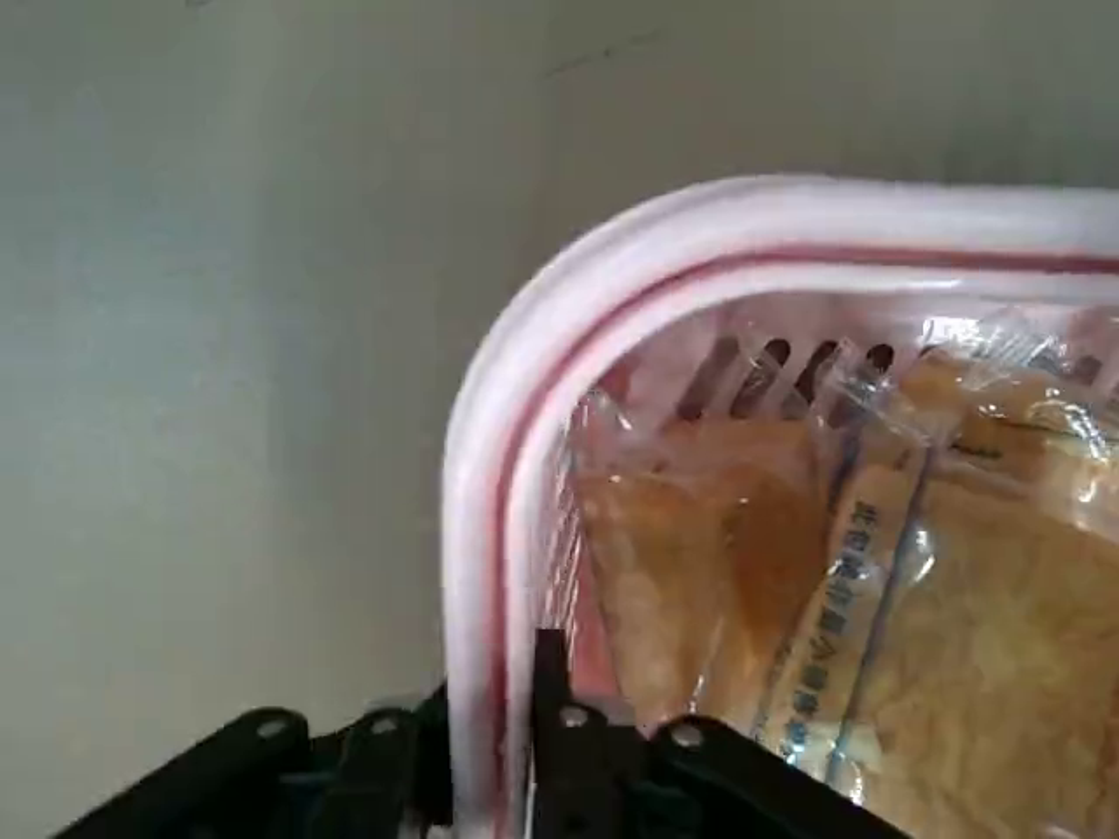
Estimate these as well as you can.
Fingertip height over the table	10.4 cm.
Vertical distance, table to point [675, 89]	0.0 cm.
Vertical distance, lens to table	23.8 cm.
